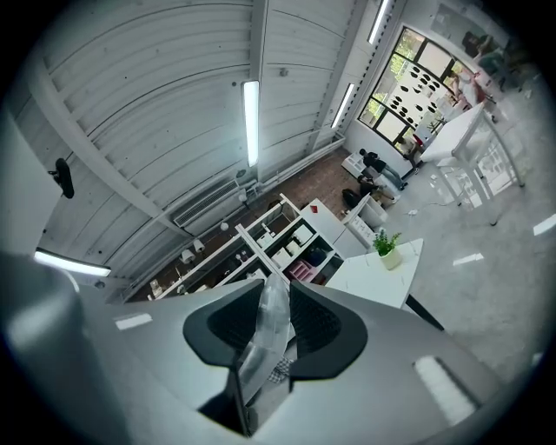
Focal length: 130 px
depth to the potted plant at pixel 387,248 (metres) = 0.55
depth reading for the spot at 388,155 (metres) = 3.39
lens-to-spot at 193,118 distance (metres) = 1.16
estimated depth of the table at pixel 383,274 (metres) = 0.54
